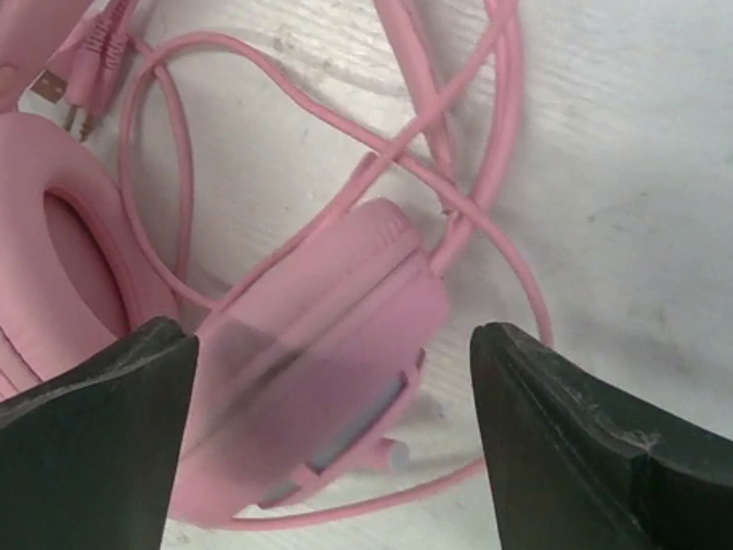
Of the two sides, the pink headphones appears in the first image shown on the left.
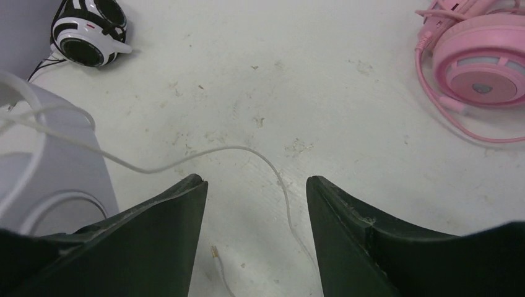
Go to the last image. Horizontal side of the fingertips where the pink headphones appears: right
